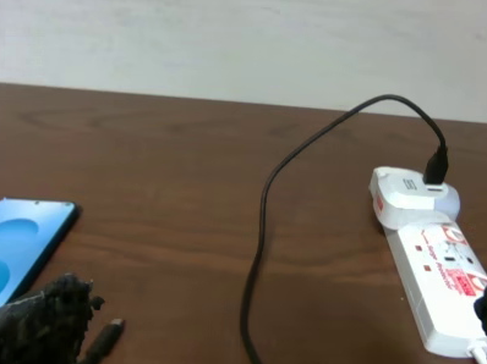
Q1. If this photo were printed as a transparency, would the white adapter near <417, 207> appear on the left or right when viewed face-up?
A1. right

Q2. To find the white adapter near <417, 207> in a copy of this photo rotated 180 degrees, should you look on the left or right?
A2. left

